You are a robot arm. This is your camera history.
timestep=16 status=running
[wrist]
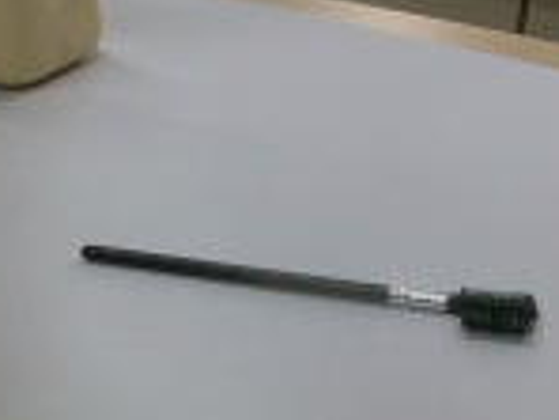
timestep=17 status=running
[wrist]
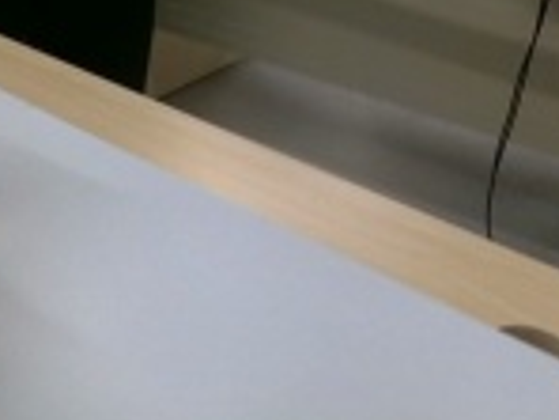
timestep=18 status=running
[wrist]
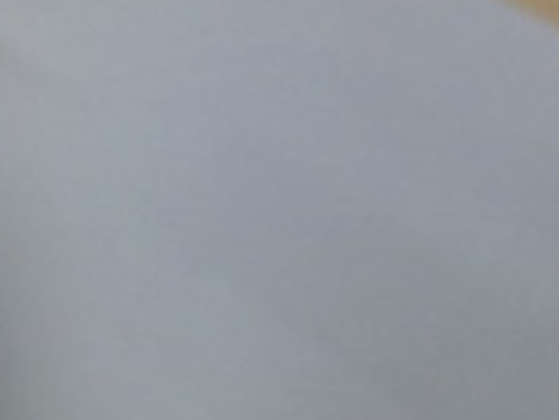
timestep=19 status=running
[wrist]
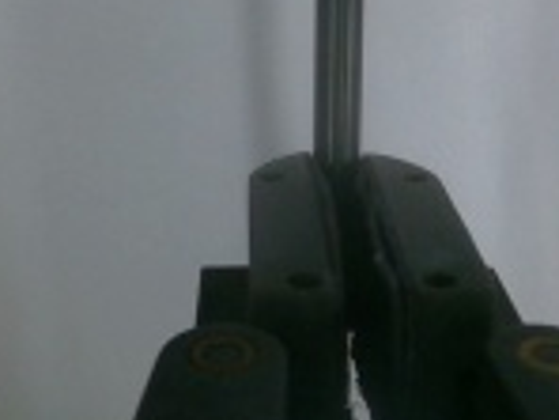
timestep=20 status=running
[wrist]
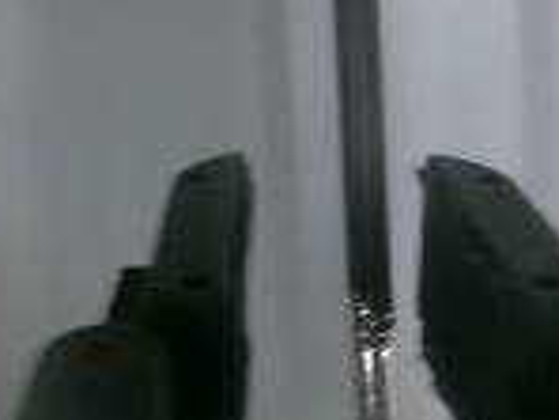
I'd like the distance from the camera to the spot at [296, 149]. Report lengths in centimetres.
16.2 cm.
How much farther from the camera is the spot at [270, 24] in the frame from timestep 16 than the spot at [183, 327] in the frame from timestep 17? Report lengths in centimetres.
15.4 cm.
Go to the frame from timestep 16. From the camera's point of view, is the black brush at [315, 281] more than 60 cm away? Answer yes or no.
No.
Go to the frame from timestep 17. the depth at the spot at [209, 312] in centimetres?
38.6 cm.
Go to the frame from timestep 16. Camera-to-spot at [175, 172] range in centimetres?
36.5 cm.
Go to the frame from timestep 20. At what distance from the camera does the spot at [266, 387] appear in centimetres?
16.8 cm.
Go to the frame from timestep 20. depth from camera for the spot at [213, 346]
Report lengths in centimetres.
7.5 cm.
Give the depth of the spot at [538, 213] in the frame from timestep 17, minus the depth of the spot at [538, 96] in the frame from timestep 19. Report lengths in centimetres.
155.3 cm.
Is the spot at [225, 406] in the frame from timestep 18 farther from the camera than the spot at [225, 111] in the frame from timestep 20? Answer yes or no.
Yes.
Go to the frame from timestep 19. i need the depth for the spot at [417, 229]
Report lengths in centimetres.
8.6 cm.
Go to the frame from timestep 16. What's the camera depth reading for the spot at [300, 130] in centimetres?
40.0 cm.
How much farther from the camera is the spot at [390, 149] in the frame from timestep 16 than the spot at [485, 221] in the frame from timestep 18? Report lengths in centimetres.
12.2 cm.
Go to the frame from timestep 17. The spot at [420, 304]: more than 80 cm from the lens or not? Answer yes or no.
No.
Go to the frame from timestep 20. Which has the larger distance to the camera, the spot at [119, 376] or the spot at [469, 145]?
The spot at [469, 145].
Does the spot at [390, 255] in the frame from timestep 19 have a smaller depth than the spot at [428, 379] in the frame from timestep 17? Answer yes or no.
Yes.
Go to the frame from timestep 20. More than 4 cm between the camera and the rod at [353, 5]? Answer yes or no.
Yes.
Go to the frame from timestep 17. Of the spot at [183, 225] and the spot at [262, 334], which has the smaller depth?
The spot at [262, 334].
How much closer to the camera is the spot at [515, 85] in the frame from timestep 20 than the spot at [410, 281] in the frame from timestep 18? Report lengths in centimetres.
9.3 cm.
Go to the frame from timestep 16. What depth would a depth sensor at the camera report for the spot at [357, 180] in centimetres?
36.0 cm.
